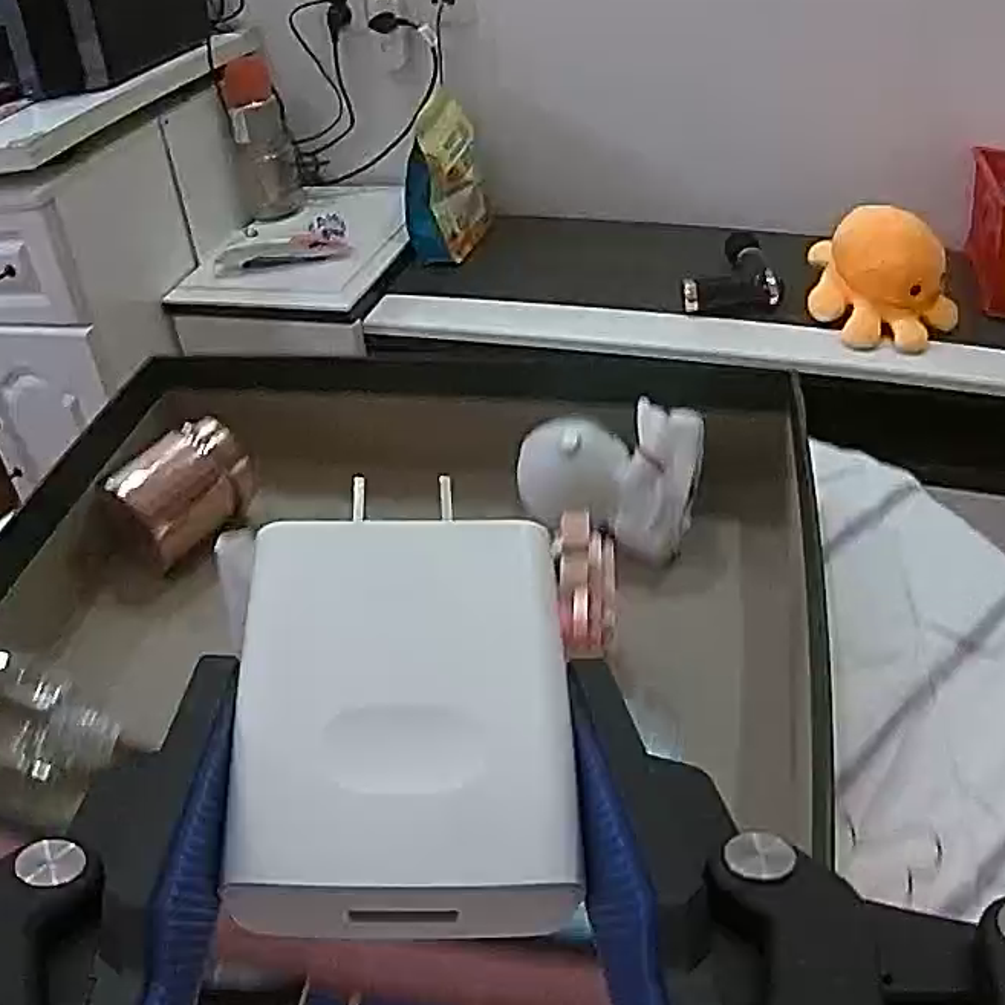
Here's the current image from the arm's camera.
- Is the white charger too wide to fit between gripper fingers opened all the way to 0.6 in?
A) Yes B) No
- A) Yes
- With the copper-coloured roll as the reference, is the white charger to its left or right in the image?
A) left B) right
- B) right
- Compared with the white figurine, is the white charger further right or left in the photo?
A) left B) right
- A) left
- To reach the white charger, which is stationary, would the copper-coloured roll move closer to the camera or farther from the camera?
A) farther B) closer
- B) closer
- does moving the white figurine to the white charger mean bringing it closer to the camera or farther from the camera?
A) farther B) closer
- B) closer
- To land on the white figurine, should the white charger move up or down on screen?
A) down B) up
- B) up
